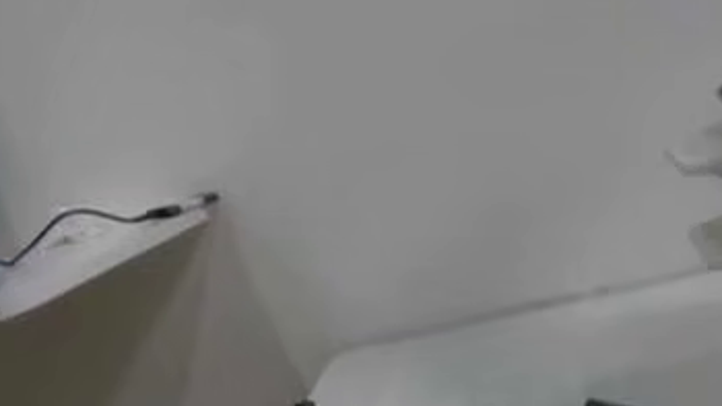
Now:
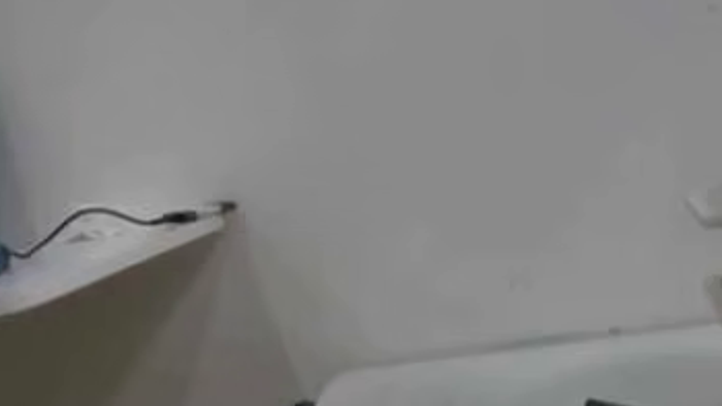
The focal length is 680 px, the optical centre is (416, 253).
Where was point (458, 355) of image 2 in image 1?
[452, 327]
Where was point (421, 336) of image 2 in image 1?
[414, 312]
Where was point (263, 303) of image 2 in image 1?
[253, 292]
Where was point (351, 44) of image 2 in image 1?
[320, 25]
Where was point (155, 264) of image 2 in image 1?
[141, 262]
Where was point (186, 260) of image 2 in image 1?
[174, 254]
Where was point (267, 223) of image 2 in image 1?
[250, 212]
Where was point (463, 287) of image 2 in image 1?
[451, 259]
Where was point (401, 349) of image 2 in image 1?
[394, 326]
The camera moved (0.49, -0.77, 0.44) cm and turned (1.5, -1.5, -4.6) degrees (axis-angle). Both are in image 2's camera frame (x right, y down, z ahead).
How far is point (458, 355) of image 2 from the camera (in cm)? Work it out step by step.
Match in image 1: (452, 327)
Lens distortion: small
Without the rotation = (452, 327) rotated by (-1.5, 1.5, 4.6) degrees = (463, 349)
Disparity in y = 349 − 355 = -6 px, too small to triangulate
Depth ≈ 78.4 cm
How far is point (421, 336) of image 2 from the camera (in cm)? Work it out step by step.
Match in image 1: (414, 312)
Lens distortion: small
Without the rotation = (414, 312) rotated by (-1.5, 1.5, 4.6) degrees = (426, 330)
Disparity in y = 330 − 336 = -6 px, too small to triangulate
Depth ≈ 78.8 cm
